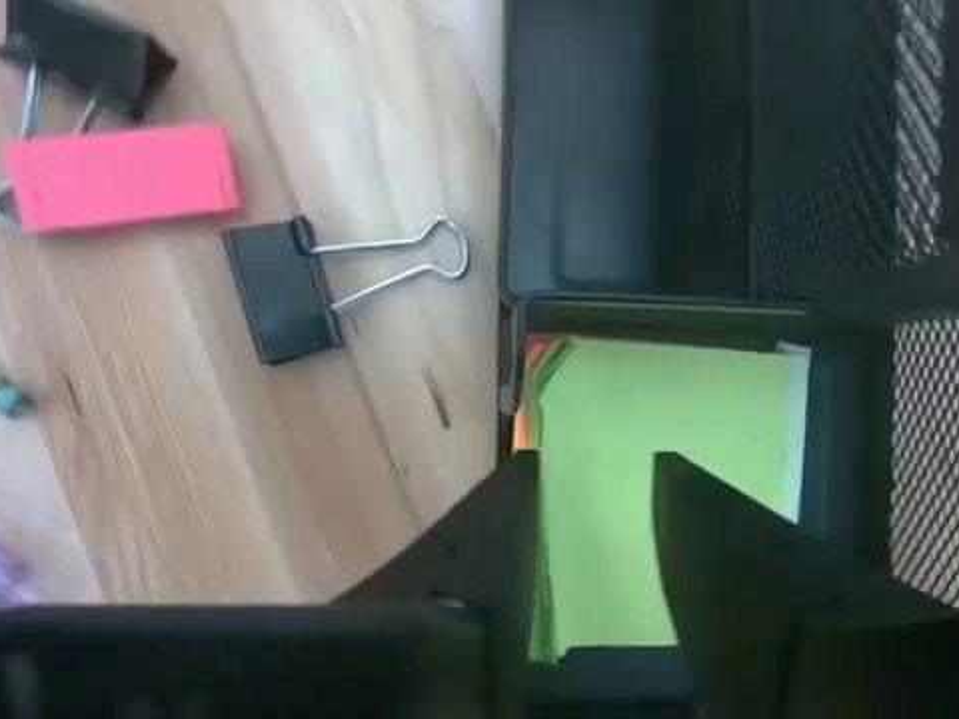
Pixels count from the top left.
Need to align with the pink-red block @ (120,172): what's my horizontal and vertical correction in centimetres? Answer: 11 left, 4 up
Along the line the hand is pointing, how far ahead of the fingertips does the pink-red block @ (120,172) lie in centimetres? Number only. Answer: 6
